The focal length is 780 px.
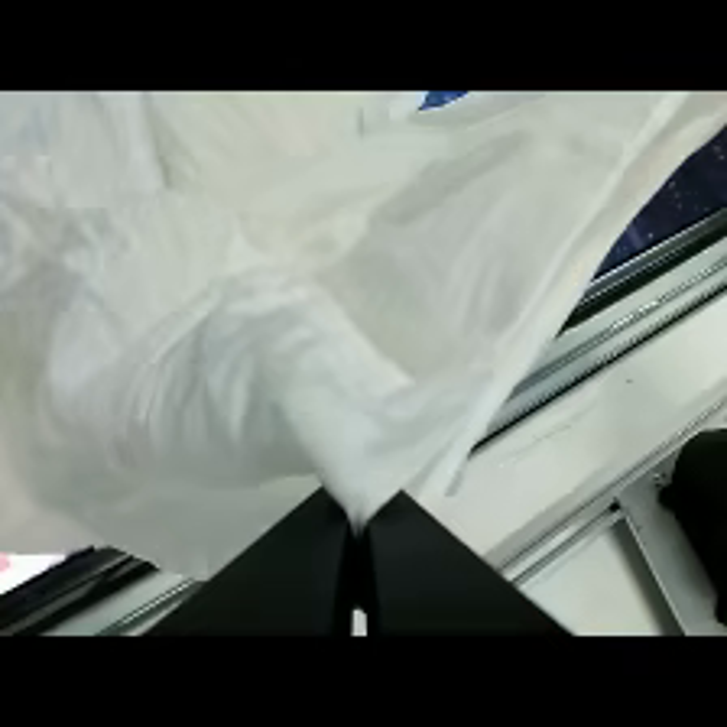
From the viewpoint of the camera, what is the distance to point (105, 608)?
1.421 feet

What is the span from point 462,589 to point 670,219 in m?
0.612

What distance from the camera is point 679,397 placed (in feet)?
2.048

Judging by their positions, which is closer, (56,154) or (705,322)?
(56,154)

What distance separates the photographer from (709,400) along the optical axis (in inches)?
24.95

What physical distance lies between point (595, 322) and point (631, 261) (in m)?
0.068

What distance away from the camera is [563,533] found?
0.554 metres

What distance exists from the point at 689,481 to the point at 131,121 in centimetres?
46.4

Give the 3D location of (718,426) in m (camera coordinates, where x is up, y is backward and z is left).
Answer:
(-0.041, -0.630, -0.307)

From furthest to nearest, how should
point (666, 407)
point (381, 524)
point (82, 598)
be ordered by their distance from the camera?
point (666, 407)
point (82, 598)
point (381, 524)

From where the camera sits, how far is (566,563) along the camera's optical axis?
1.802 feet

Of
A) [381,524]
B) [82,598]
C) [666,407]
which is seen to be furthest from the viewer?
[666,407]

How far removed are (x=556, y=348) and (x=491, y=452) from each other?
0.331 feet

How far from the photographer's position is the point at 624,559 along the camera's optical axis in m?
0.569

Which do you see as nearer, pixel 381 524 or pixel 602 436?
pixel 381 524

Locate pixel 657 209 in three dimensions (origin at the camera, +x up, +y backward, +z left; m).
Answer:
(0.139, -0.649, -0.265)

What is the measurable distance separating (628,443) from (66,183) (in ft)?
1.431

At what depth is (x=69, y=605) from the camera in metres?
0.429

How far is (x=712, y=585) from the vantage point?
579mm

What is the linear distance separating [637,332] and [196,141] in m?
0.371

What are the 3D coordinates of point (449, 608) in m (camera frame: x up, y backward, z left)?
(-0.036, -0.119, -0.017)

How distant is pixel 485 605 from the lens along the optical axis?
11.9 centimetres
